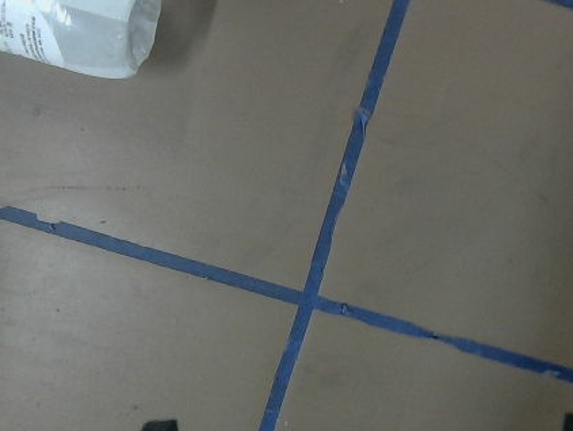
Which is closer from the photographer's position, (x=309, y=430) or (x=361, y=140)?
(x=361, y=140)

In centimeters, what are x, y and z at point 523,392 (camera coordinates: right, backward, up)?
(16.7, -43.4, -12.4)

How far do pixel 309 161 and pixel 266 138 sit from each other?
0.106 ft

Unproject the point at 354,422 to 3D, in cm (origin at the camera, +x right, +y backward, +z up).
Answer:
(4.8, -44.3, -14.6)

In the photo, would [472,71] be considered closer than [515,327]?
Yes

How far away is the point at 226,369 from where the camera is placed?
442 millimetres

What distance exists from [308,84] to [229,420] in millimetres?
240

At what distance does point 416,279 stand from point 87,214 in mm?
226

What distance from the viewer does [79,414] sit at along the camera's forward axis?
452mm

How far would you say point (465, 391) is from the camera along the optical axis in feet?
1.429

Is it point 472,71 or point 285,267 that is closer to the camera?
point 472,71

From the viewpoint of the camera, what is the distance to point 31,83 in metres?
0.416

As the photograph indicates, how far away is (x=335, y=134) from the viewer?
41.1 centimetres

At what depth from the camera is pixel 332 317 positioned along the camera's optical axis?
1.416ft

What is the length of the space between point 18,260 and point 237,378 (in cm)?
16.9

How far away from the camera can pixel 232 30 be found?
404 mm

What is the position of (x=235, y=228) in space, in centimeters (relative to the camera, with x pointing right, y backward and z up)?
(-3.4, -42.5, -0.9)

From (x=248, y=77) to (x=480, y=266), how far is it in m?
0.200

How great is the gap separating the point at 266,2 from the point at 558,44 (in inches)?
7.53

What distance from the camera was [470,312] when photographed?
42.6 centimetres

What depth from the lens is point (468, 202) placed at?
41.4 centimetres
